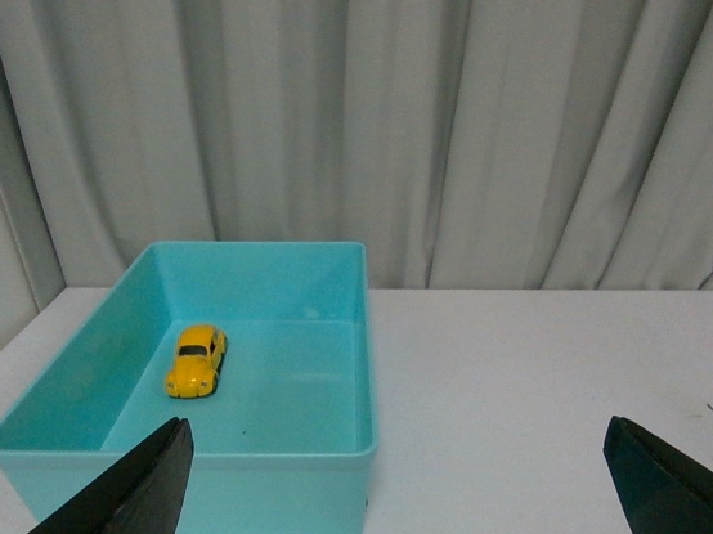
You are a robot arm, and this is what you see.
Measured sideways from the fingers, the position of the bin at pixel (321, 501) is 2.4 centimeters left.
For the fingertips to be even with the toy at pixel (197, 359), the arm must advance 32.2 centimeters.
Compared with the jaws, the toy at pixel (197, 359) is off to the left.
Along the tool axis, the bin at pixel (321, 501) sits beyond the tool tip by 14.8 centimeters.
